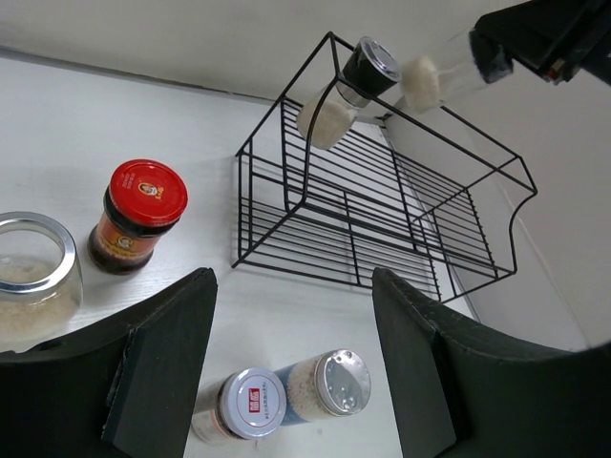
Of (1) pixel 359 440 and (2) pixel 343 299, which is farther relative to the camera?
(2) pixel 343 299

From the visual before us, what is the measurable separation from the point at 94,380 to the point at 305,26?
65.9cm

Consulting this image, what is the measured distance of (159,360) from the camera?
0.09m

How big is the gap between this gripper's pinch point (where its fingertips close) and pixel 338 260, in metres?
0.47

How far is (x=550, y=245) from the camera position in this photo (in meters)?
0.76

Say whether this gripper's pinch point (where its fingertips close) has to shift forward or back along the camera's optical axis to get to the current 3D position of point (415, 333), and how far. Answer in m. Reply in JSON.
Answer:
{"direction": "back", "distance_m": 0.059}

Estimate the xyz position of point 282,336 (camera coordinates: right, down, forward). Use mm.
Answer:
(-35, 133, 492)

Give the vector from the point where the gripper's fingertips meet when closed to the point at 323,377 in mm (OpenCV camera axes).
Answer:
(18, 108, 175)

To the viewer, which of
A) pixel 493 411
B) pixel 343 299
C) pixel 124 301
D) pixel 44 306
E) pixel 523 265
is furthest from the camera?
pixel 523 265

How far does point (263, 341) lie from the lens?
473 mm

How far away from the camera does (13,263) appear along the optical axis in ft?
0.92

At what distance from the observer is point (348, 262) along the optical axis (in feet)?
2.08

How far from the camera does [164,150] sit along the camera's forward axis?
52.4 centimetres

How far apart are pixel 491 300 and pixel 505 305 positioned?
0.03m

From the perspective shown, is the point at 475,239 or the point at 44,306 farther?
the point at 475,239

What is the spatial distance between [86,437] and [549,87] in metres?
0.91

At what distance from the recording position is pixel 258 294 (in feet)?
1.64

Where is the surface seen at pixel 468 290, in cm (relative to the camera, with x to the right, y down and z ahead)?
(33.9, 11.8, 79.1)

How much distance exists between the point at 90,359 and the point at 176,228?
0.43 m

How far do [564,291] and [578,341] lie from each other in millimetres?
98

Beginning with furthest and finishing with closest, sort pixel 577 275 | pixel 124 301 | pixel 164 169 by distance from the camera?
pixel 577 275
pixel 124 301
pixel 164 169

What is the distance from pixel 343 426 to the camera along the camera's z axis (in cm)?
48.1

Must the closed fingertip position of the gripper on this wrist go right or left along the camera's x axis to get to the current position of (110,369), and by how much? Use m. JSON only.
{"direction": "left", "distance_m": 0.032}

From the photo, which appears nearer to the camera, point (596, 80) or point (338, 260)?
point (338, 260)

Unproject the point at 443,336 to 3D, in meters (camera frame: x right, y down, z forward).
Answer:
(0.028, 0.021, 0.079)

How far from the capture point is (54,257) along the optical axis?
0.30 m

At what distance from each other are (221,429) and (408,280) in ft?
1.55
